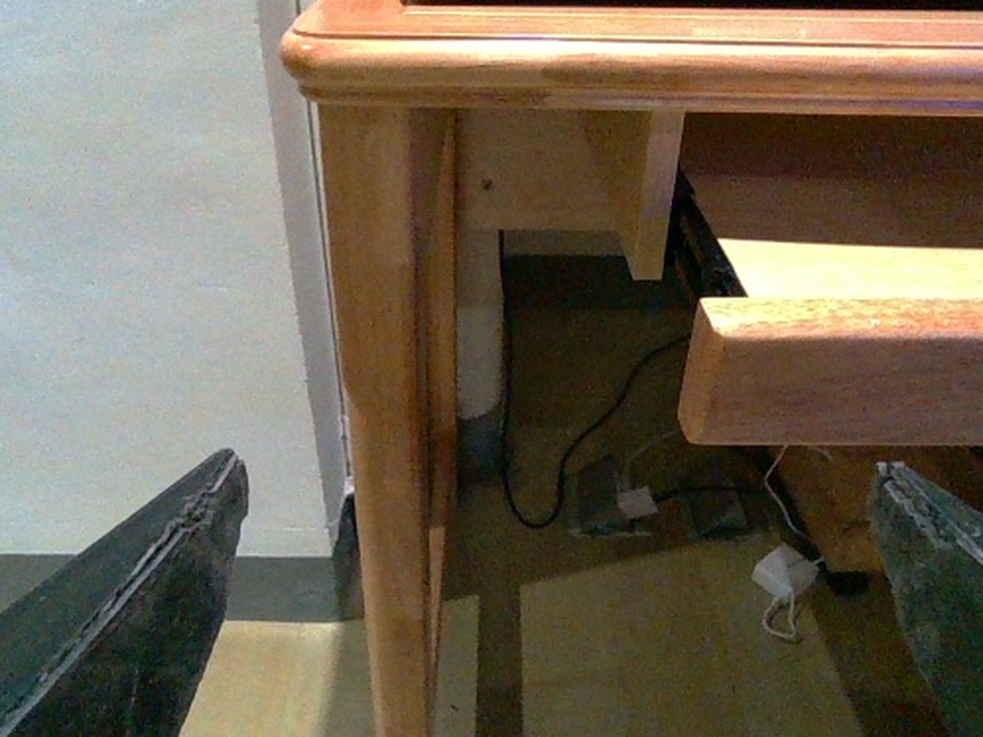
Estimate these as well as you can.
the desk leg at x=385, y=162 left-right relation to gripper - left
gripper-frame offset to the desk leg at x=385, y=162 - left by 5.1 cm / down by 3.7 cm / forward by 23.7 cm
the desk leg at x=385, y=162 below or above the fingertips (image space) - above
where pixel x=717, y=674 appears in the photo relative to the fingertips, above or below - below
